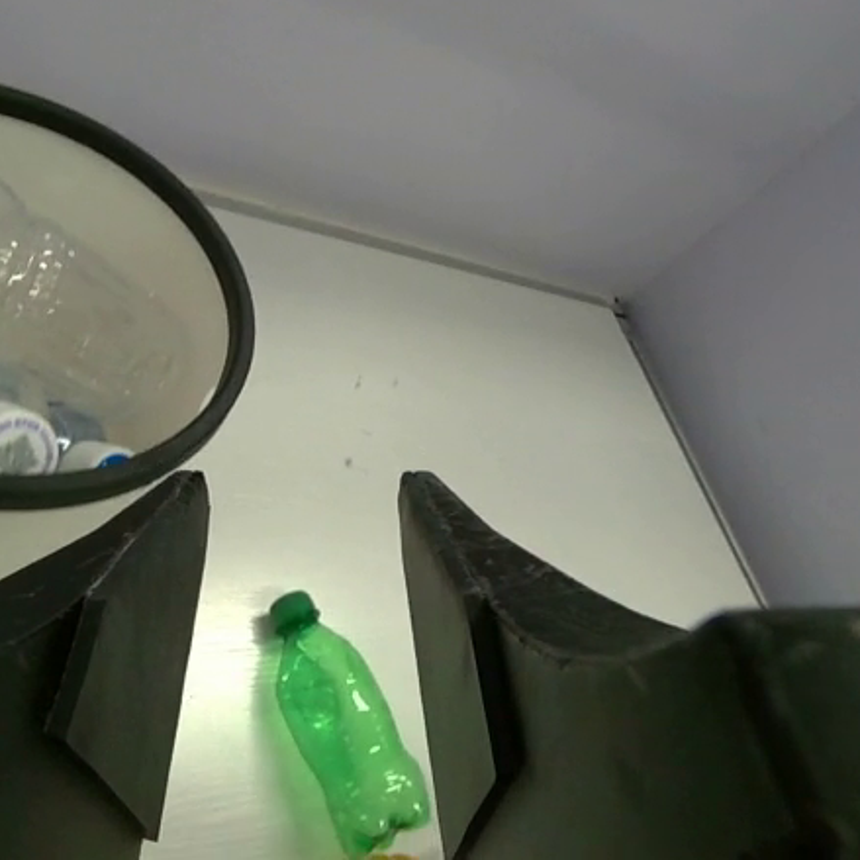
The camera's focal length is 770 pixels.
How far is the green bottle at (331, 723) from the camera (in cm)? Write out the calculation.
Physical size ≈ 5.8 cm
Opposite edges: (296, 740), (383, 699)
Size in the image = √((383 - 296)² + (740 - 699)²) = 96 px
Distance = focal length × physical size / size in the image = 770 × 5.8 / 96 = 46.5 cm
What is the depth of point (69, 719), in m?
0.073
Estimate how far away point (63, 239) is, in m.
0.307
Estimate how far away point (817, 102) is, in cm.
83.9
